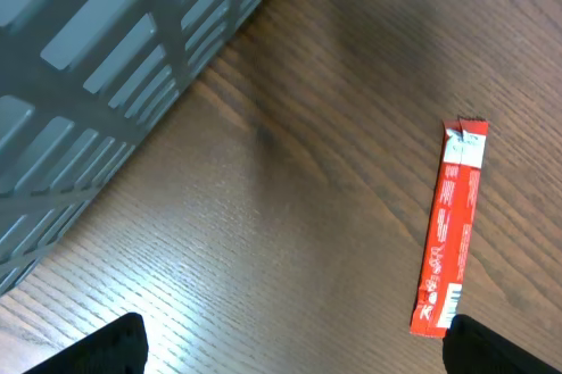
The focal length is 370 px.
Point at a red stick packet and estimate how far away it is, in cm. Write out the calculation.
Position in the image: (465, 131)
Opposite edges: (431, 337), (467, 119)
Apparent size = √((467 - 431)² + (337 - 119)²) = 221 px
Real size ≈ 15.8 cm
Distance = focal length · real size / apparent size = 370 · 15.8 / 221 = 26.5 cm
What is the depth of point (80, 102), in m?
0.11
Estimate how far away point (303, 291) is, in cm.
25.3
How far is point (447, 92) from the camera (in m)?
0.27
